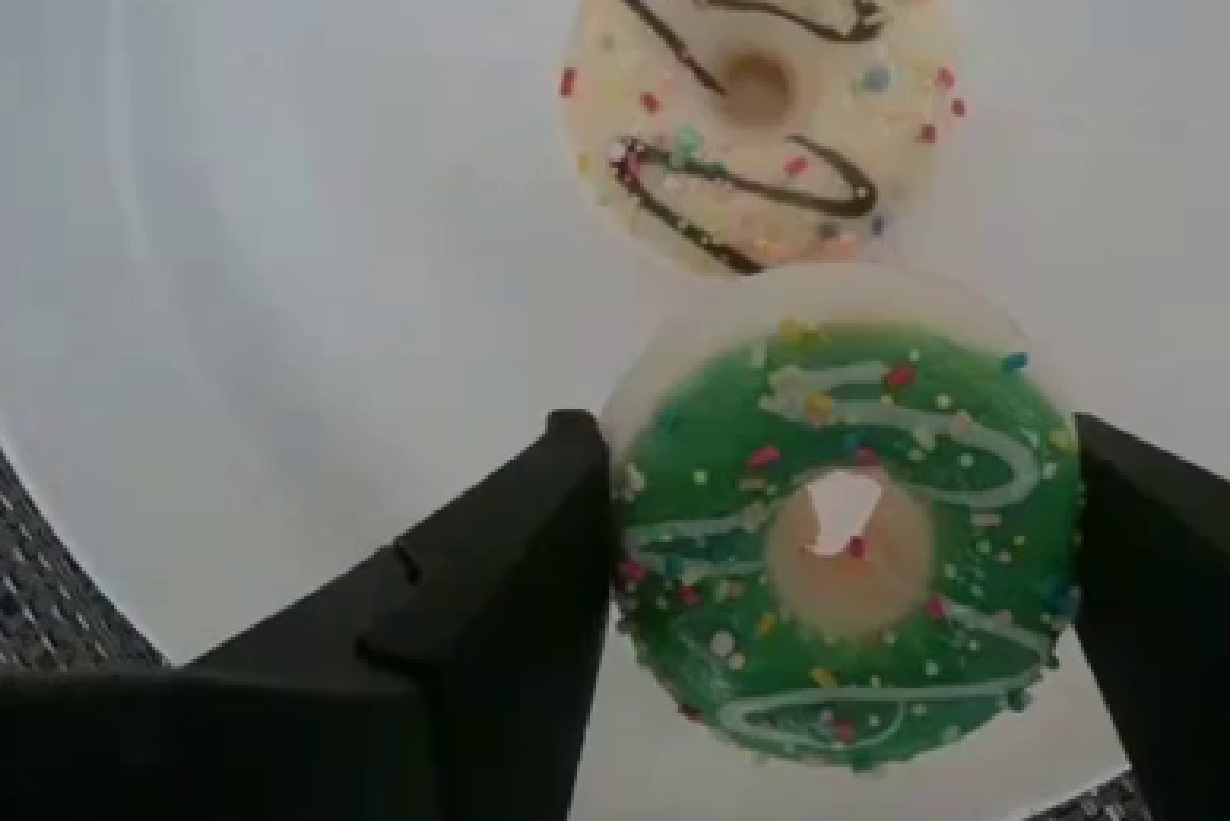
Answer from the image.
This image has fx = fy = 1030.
The green mini donut at x=851, y=651 — how wide is it in reality? Roughly is fine. -> 40 mm
please estimate depth for the green mini donut at x=851, y=651
Roughly is fine. -> 93 mm
